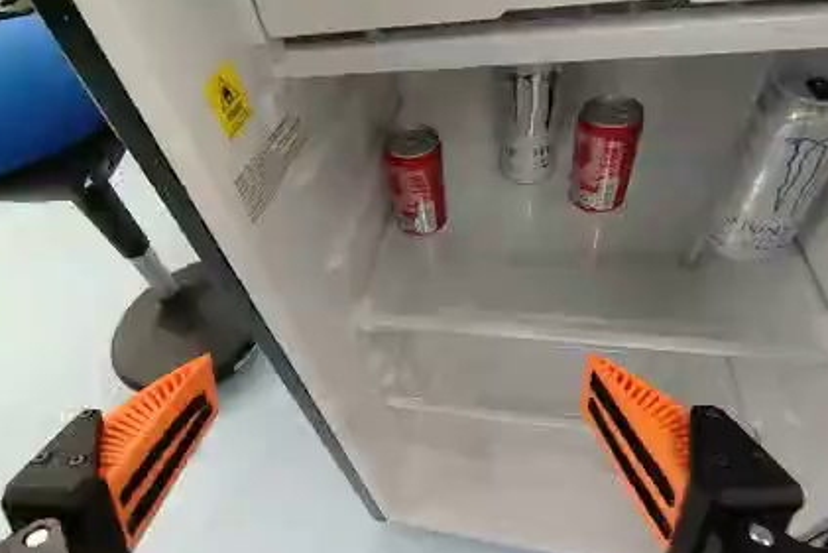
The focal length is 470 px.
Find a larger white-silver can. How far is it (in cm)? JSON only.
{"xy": [789, 166], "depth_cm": 33.8}
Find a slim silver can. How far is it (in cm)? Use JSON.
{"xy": [532, 128], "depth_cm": 47.7}
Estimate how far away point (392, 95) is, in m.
0.461
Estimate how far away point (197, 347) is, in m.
0.821
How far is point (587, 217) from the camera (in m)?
0.518
